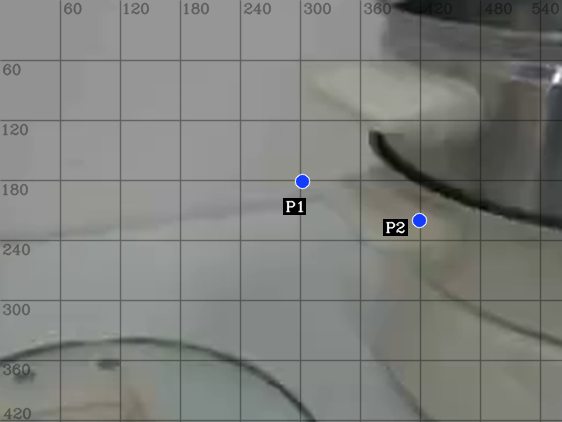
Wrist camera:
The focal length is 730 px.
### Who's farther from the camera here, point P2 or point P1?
Point P1.

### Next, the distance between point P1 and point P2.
Approximately 349mm.

